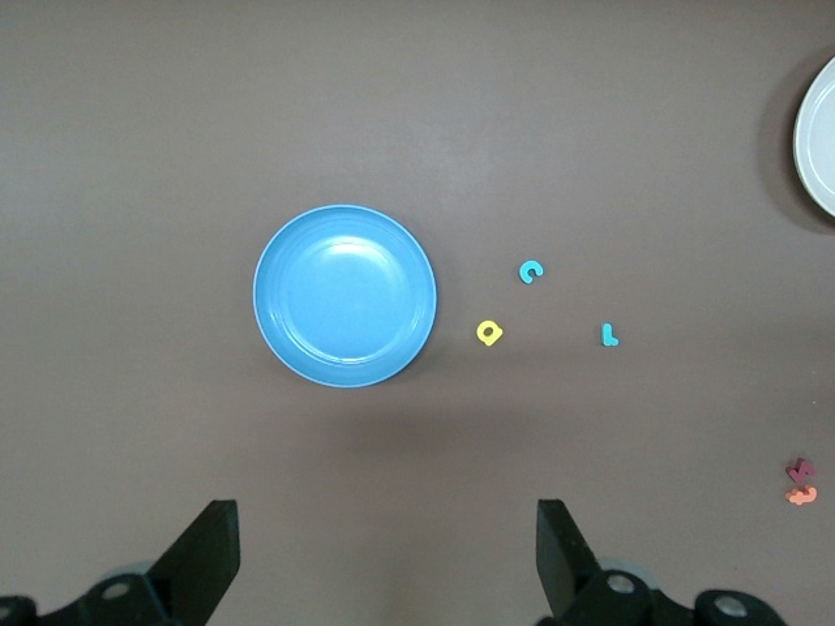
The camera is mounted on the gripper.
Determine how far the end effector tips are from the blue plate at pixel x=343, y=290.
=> approx 41 centimetres
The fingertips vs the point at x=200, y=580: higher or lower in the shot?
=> higher
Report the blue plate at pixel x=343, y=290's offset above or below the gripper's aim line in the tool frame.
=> up: 6 centimetres
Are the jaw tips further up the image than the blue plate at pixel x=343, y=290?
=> no
